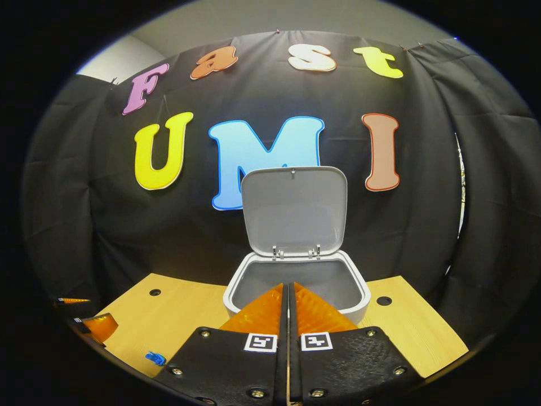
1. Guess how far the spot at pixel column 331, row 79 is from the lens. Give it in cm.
45.8 centimetres
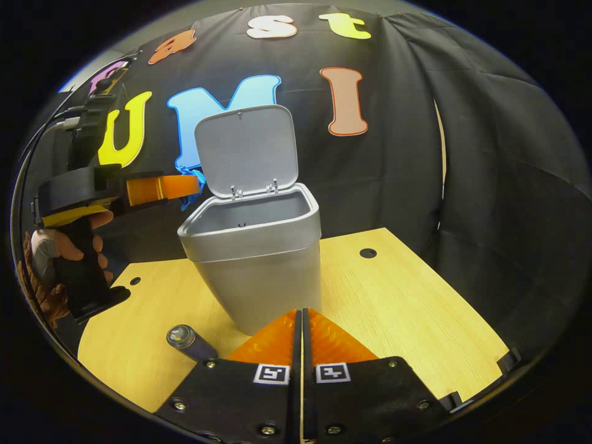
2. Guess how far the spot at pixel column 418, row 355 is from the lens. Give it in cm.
22.0 centimetres
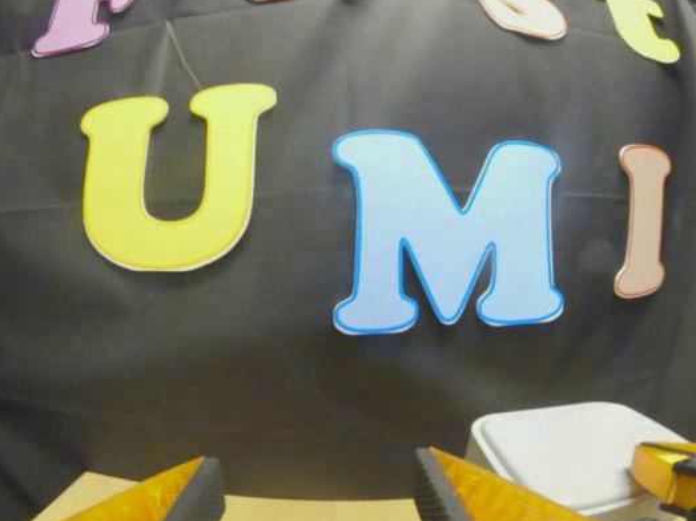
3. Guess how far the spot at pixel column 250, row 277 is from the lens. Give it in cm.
63.4 centimetres
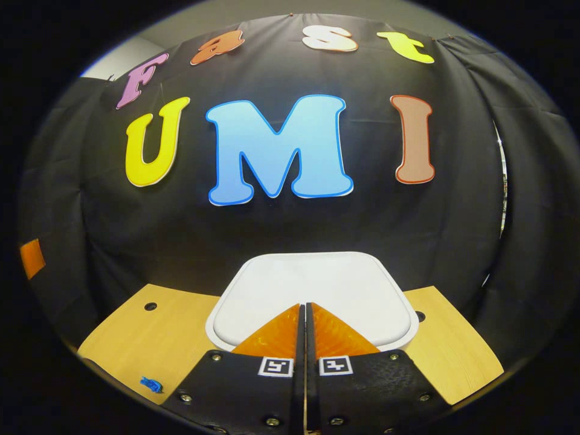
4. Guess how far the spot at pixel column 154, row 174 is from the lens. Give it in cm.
45.6 centimetres
